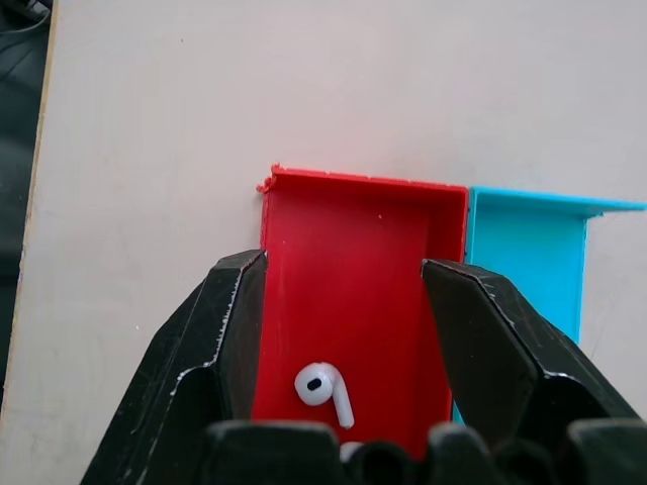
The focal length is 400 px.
pixel of the red tray: x=353, y=244
the surface at x=135, y=224 distance from the surface at x=183, y=64: 6.9cm.
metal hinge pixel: No metal hinge visible.
